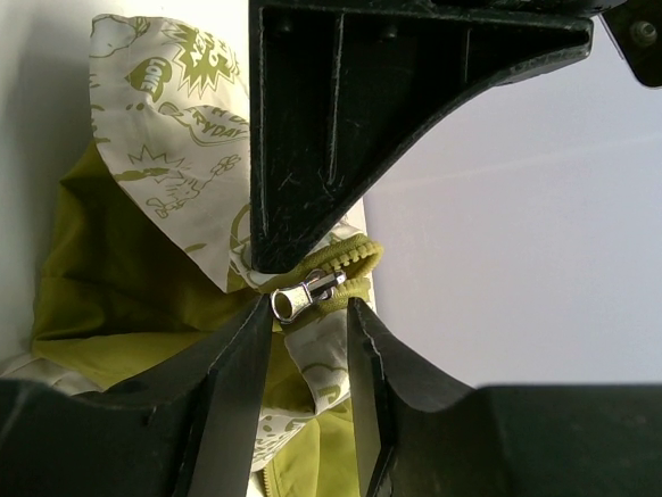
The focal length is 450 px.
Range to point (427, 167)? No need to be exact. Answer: 33 in
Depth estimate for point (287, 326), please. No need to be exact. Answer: 6 in
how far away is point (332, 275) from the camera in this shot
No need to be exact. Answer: 6 in
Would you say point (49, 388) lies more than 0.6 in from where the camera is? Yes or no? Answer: yes
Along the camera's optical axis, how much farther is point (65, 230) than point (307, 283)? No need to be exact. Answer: 3 in
